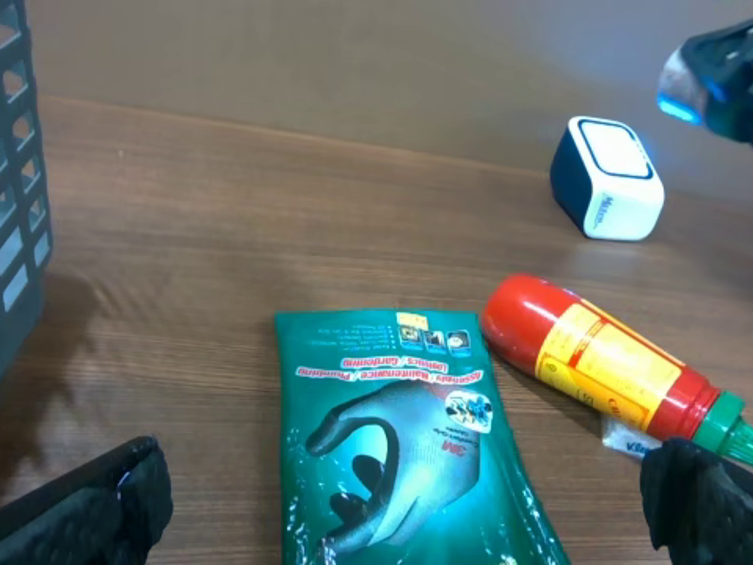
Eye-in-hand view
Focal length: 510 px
What up/down adjustment of the end effector, in its own frame, centers it on the glove packet near (407,487)? A correction of 124 mm down.
Would a 230 mm advance of the TCP along its approach vector fall short of the glove packet near (407,487)? no
whats the distance gripper tips -> the printed label near (598,363) That's about 229 mm.
